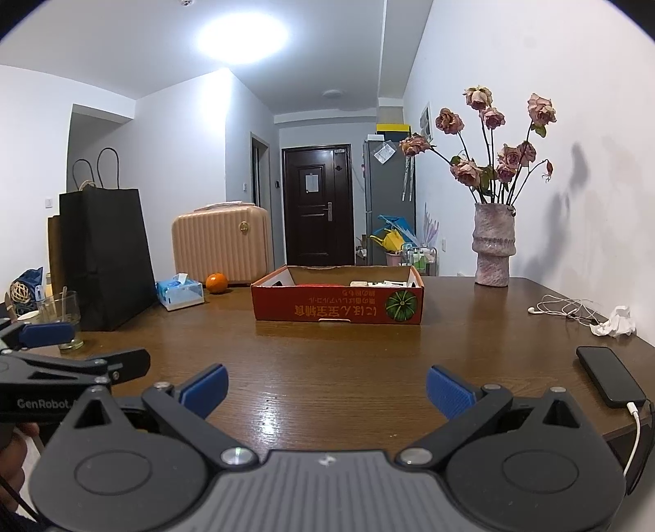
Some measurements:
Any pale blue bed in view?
No
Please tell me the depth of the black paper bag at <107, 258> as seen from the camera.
About 0.53 m
